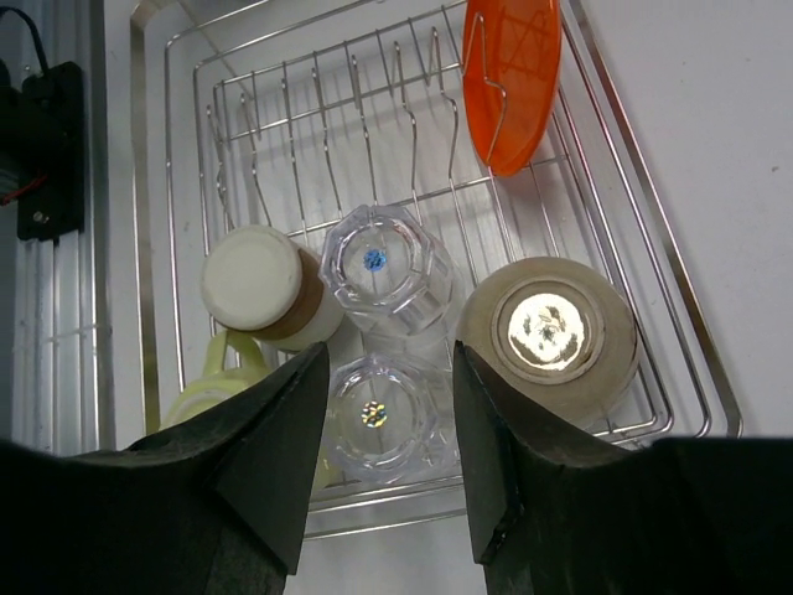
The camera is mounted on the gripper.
From the middle of the image, which direction, left or right, should a sideways sweep go so that it reaches the border having never met the pale green mug at <203, 386>?
Right.
If the robot collected items in top-down order as shown in the photo, which of the pale green mug at <203, 386> or the brown cup at <267, 288> would be collected later?
The pale green mug.
